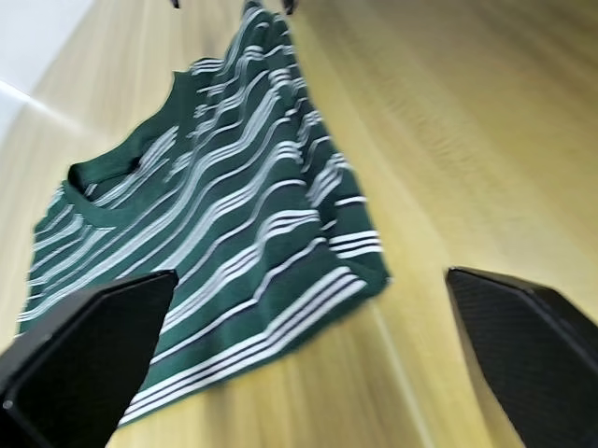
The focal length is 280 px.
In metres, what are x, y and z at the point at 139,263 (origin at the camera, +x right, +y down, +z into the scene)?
(-0.115, 0.015, 0.199)

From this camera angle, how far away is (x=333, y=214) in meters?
0.132

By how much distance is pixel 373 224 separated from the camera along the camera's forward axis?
0.125 m

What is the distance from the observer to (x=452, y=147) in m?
0.122

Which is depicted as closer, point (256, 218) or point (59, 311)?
point (59, 311)

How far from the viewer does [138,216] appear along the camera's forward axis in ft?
0.732

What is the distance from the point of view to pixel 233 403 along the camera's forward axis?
0.130m

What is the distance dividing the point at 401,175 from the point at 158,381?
0.161 m

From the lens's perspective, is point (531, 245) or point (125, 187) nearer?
point (531, 245)

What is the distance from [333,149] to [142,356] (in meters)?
0.121

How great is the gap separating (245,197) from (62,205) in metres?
0.243

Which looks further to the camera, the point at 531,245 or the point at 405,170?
the point at 405,170

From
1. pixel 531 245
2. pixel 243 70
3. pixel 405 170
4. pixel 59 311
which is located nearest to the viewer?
pixel 59 311

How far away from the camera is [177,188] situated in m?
0.211

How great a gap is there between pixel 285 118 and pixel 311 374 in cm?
13.6

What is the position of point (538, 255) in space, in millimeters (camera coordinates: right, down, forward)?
(80, 4, 96)

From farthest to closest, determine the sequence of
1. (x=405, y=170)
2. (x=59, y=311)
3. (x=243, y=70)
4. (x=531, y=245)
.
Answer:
(x=243, y=70) → (x=405, y=170) → (x=531, y=245) → (x=59, y=311)

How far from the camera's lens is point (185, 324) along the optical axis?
0.154 m

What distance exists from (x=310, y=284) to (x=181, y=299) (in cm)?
8.6

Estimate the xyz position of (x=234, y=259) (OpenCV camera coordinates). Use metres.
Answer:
(-0.036, 0.009, 0.149)

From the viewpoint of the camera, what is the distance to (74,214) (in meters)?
0.268

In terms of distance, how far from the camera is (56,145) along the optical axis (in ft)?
1.293

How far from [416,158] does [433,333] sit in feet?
0.249
